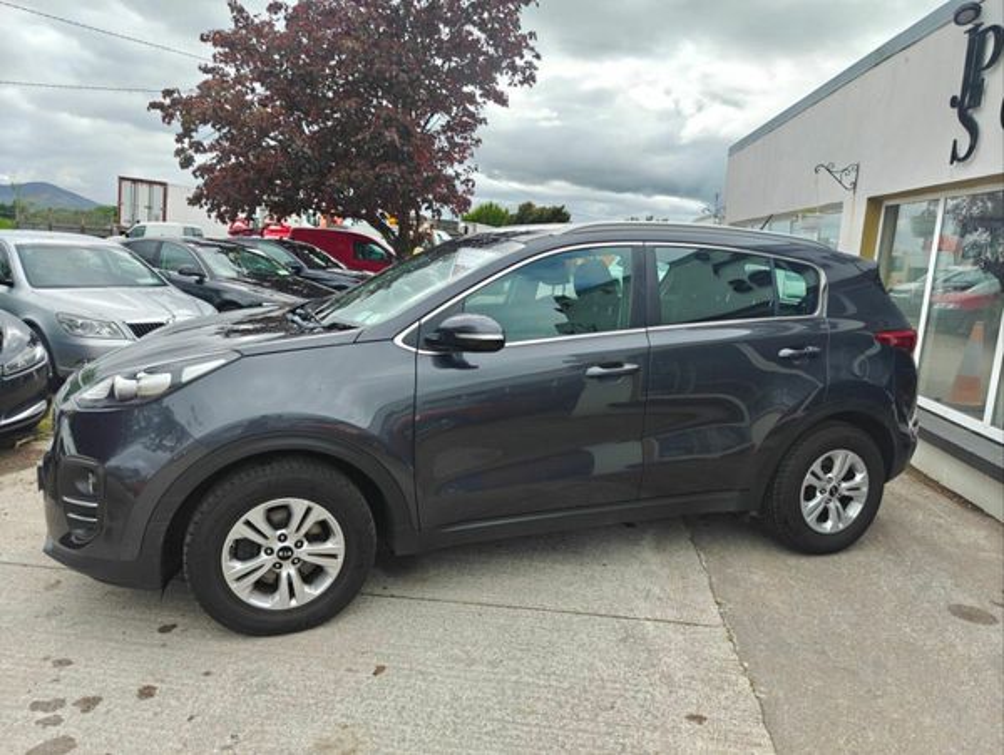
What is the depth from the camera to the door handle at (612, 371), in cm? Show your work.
Edge pixels: (584, 373), (640, 368)
Real size parallel to the image plane: about 23.8 cm
Apparent size = sqrt((640 - 584)^2 + (373 - 368)^2) = 56 px
Focal length: about 700 px
Distance from the camera = focal length * real size / apparent size = 700 * 23.8 / 56 = 297.5 cm
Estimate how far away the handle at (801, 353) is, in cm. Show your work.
Edge pixels: (777, 355), (821, 351)
Real size parallel to the image plane: about 20.9 cm
Apparent size = sqrt((821 - 777)^2 + (355 - 351)^2) = 44 px
Distance from the camera = focal length * real size / apparent size = 700 * 20.9 / 44 = 332.5 cm
